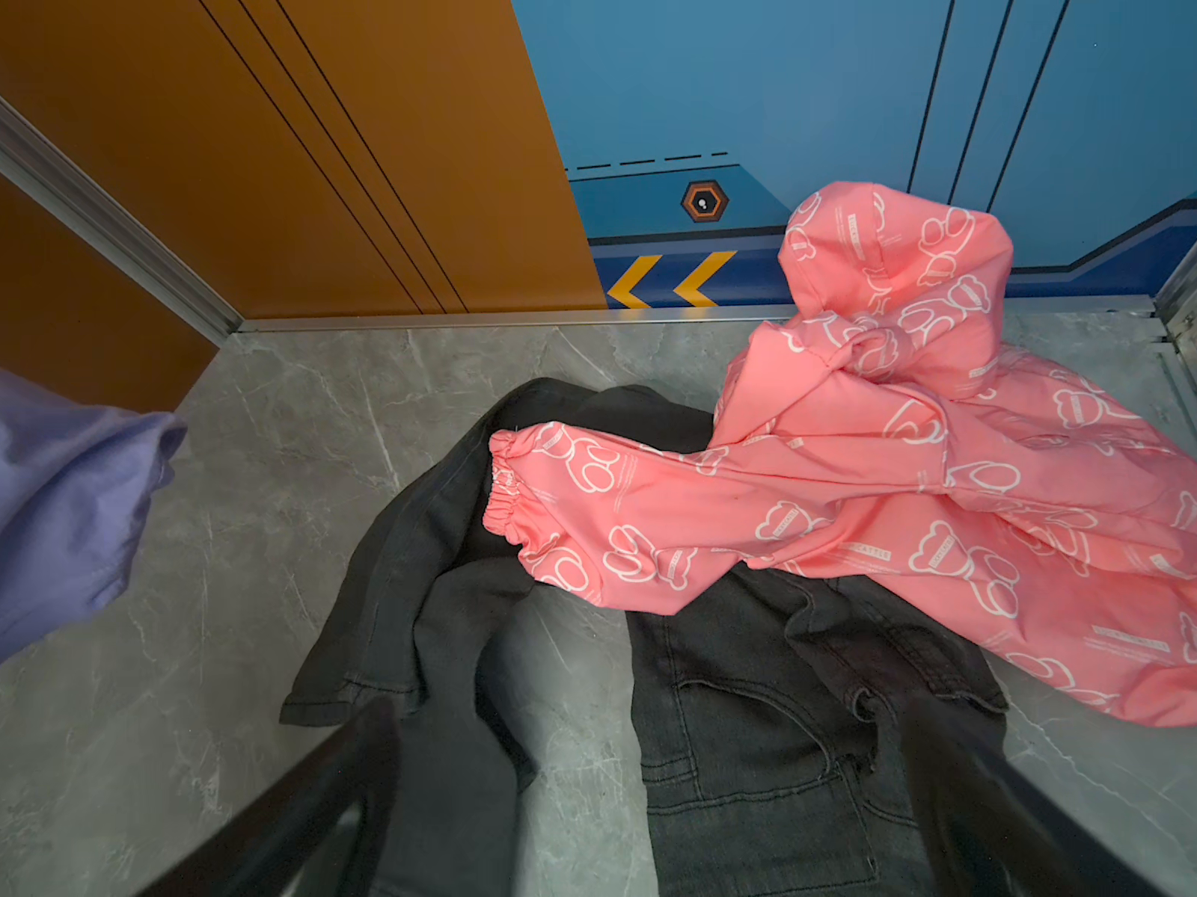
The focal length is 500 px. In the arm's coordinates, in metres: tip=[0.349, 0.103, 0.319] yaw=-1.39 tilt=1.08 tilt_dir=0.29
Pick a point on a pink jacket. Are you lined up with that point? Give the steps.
Pink jacket: pixel (913, 456)
Where the gripper would land if lowered straight down: (733, 777)
Gap right in the picture ≈ 0.120 m
Gap up in the picture ≈ 0.133 m
Picture right, in the arm's axes = (cos(yaw), sin(yaw)) = (cos(-1.39), sin(-1.39)) = (0.180, -0.984)
Picture up, in the arm's axes = (-sin(yaw), cos(yaw)) = (0.984, 0.180)
Move = gap right × picture right + gap up × picture up = 0.120 × (0.180, -0.984) + 0.133 × (0.984, 0.180) = (0.152, -0.094) m
Target = tip + move = (0.349, 0.103) + (0.152, -0.094) = (0.501, 0.009) m
Length of the move = √(0.152² + (-0.094)²) = 0.179 m
Lined up (within 0.02 m)? 0.179 ≥ 0.02, so no
